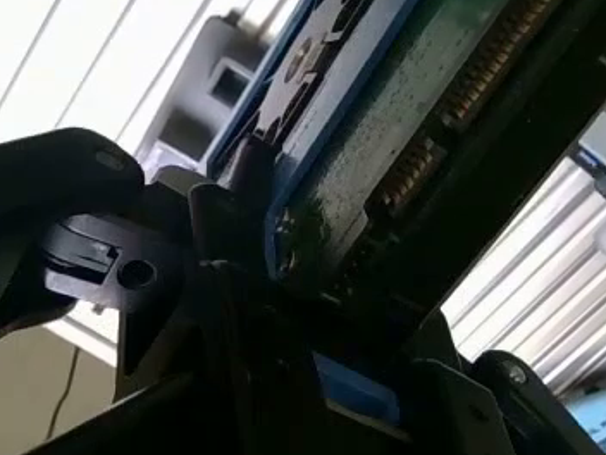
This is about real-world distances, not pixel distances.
How distant is the point at (469,186) from the point at (52,11)? About 40.8 cm.
If you measured straight from the point at (321,147) to the point at (264,154) with a ruler, what would you get? Best guess: 2.2 cm.
Could you check which is nearer to the camera, the point at (469,186) or the point at (291,235)? Going with the point at (469,186).
